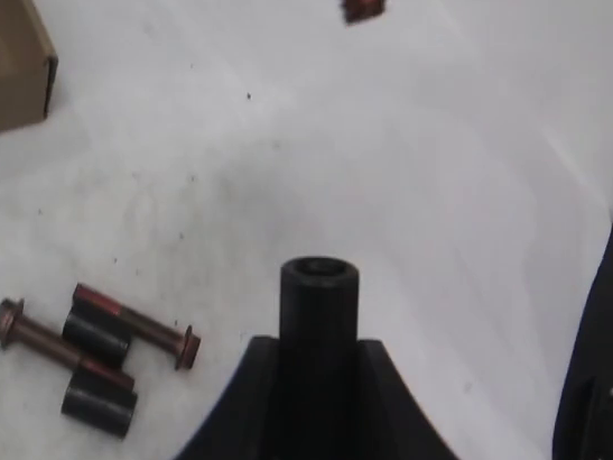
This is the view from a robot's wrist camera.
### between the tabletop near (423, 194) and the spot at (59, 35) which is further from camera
tabletop near (423, 194)

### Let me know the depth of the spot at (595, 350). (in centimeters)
39.1

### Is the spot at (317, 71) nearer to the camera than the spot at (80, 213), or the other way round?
spot at (80, 213)

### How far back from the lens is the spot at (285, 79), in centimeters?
39.1

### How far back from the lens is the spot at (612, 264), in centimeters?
45.5

